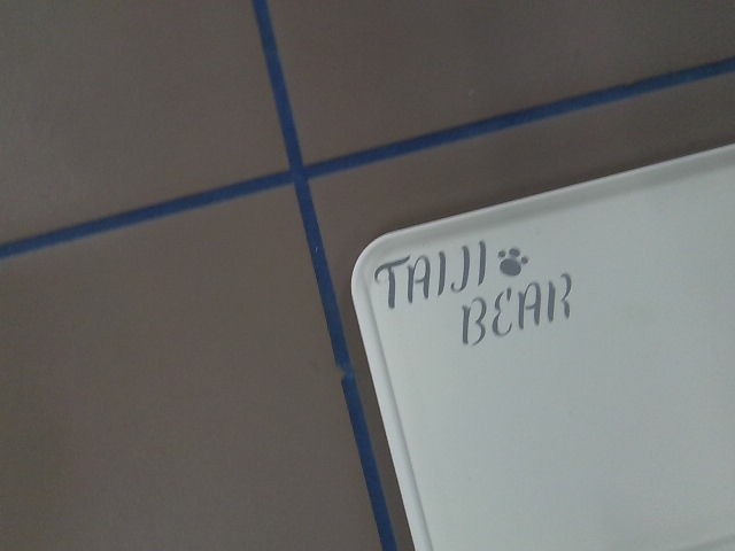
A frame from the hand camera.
Give the 3D distance separating the spot at (x=49, y=282) and the spot at (x=353, y=29). Report lengths in centimetres. Digits only.

26.9

Not the pixel distance, the real one: how far is the spot at (x=357, y=92) from the spot at (x=464, y=423)? Report lengths in centimetres. Digits only.

23.6

Depth of the spot at (x=464, y=423) from the viewer? Report lengths in centimetres. Digits only.

35.9

What's the depth to the spot at (x=49, y=282)? Report lengths in centimetres. Digits only.

36.2

Kindly provide the distance between the spot at (x=498, y=490) and the spot at (x=226, y=48). Report lengths in centimetres. Digits only.

35.2

